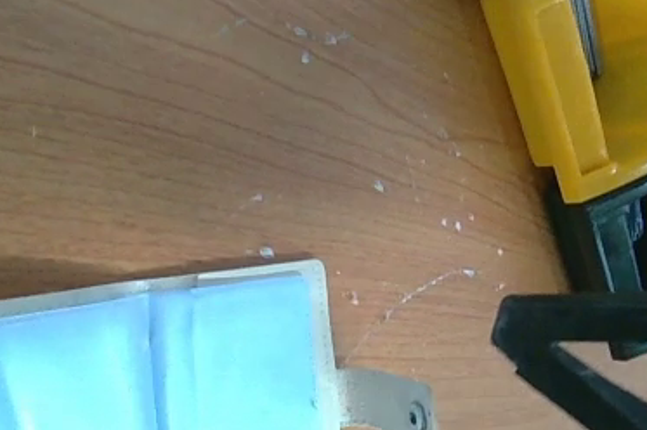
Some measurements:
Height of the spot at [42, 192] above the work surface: 0 millimetres.
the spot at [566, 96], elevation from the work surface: 38 millimetres.
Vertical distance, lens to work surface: 159 millimetres.
